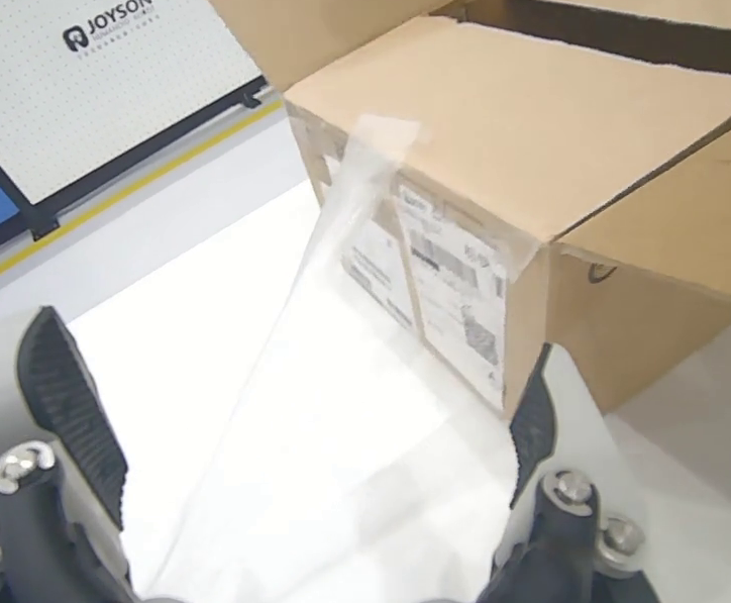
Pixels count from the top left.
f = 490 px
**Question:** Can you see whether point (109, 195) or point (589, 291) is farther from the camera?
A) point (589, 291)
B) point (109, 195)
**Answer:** B) point (109, 195)

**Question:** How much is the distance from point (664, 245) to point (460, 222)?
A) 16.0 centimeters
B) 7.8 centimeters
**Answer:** B) 7.8 centimeters

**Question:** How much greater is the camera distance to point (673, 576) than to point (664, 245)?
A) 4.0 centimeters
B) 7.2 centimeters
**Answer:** B) 7.2 centimeters

